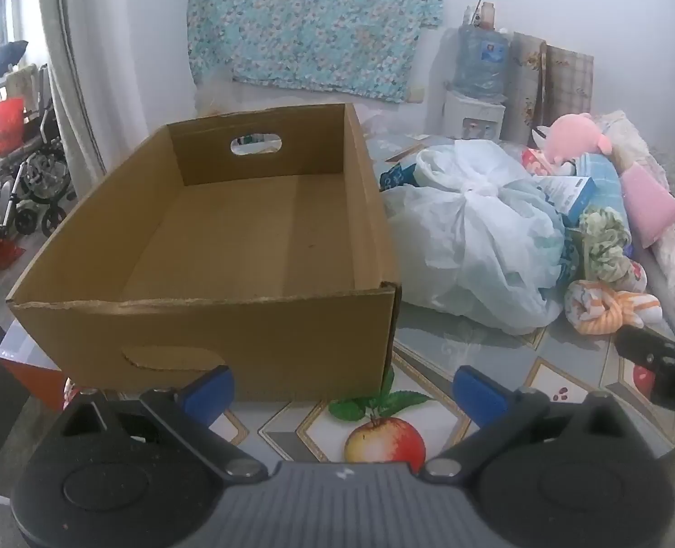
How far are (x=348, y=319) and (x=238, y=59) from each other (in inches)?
75.34

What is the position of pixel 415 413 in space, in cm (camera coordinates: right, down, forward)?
(5.8, 10.4, 23.3)

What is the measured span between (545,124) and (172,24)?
2.119m

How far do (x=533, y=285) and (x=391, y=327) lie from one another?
6.20 inches

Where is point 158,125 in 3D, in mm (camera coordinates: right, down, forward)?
(-869, -731, 1376)

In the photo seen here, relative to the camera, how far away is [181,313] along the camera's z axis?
164 mm

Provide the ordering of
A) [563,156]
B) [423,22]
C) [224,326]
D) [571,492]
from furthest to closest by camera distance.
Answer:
1. [423,22]
2. [563,156]
3. [224,326]
4. [571,492]

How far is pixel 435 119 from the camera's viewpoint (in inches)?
70.09

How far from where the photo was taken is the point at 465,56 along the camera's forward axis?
4.533 feet

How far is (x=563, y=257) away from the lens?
27.9 cm

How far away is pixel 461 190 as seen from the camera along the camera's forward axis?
11.43 inches

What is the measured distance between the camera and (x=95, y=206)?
0.930ft

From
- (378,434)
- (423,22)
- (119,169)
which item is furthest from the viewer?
(423,22)

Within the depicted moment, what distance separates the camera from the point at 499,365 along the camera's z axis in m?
0.272

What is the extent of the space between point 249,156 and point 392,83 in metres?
1.524

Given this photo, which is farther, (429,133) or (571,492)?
(429,133)

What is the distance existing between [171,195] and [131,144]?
3.992 ft

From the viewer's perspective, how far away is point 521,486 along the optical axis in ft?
0.156

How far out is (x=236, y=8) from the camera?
4.407 ft

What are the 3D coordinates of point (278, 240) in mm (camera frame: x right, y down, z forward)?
(-68, -39, 389)

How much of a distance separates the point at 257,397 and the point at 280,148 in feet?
1.237

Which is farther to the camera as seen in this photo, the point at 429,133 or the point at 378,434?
the point at 429,133

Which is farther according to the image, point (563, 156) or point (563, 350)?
point (563, 156)
